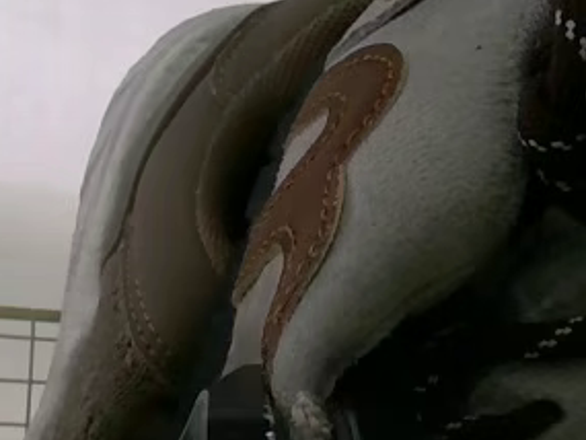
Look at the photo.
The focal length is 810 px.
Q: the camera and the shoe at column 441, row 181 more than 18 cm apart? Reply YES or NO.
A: NO.
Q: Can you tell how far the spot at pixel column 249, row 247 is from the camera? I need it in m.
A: 0.113 m.
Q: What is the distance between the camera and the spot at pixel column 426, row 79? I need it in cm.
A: 9.2 cm.
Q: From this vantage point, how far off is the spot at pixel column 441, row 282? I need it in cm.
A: 8.6 cm.
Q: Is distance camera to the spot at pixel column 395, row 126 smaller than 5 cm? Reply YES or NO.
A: NO.
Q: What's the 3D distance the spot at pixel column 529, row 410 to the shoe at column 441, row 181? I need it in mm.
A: 28 mm.
